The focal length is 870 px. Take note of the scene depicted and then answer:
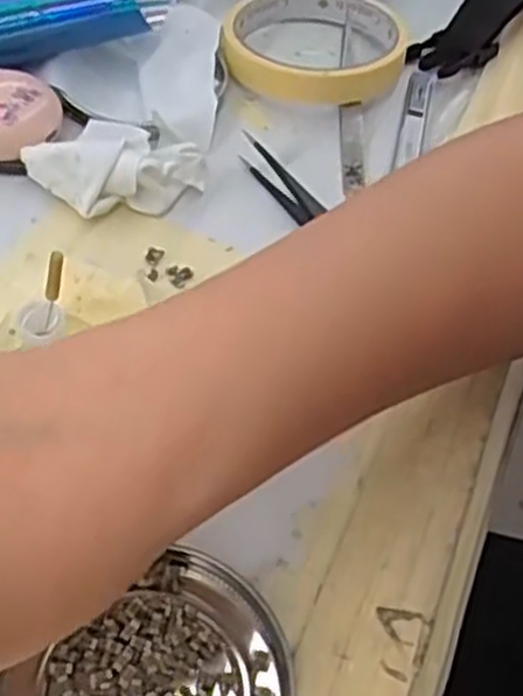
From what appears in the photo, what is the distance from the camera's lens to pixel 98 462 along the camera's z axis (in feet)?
0.58

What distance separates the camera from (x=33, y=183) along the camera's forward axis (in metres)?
0.35

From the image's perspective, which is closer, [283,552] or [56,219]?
[283,552]

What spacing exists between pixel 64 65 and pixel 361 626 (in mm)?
280

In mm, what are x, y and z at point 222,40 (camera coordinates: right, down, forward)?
(-19, -148, 417)

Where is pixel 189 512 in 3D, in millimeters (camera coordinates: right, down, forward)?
(-16, 35, 187)

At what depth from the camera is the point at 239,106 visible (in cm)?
40.9

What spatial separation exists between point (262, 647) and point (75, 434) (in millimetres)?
105

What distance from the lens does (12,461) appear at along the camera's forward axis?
172mm

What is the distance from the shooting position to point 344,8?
0.45 metres

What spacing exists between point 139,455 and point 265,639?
0.312 feet

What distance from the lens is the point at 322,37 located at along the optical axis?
45.4 cm

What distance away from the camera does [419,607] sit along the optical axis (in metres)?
0.27

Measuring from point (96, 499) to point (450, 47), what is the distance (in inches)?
13.82

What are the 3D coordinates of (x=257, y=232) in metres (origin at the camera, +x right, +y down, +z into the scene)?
(-0.002, -0.047, 0.358)

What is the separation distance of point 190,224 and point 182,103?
0.236ft

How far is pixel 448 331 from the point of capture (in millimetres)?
247

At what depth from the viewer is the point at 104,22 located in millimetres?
381

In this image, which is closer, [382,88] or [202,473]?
[202,473]

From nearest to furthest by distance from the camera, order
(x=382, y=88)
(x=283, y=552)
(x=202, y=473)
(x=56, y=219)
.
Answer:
(x=202, y=473) < (x=283, y=552) < (x=56, y=219) < (x=382, y=88)

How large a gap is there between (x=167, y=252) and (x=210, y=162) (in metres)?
0.06

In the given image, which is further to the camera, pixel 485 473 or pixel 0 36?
pixel 0 36

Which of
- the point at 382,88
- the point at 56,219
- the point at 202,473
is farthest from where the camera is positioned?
the point at 382,88
